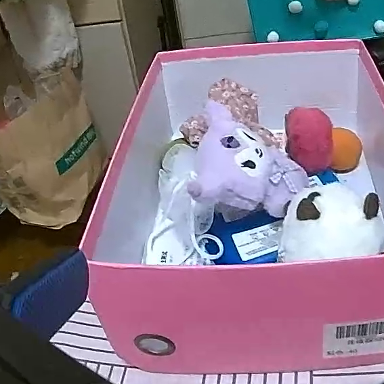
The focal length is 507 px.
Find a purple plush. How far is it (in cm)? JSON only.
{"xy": [239, 163], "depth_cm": 36.0}
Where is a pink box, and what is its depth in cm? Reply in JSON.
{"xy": [273, 312], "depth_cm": 25.9}
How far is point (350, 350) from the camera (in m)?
0.28
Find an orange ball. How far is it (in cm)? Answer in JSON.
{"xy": [345, 149], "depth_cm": 45.7}
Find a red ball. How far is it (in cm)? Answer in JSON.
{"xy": [308, 136], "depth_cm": 42.8}
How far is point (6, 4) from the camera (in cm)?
109.5
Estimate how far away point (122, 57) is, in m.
1.34
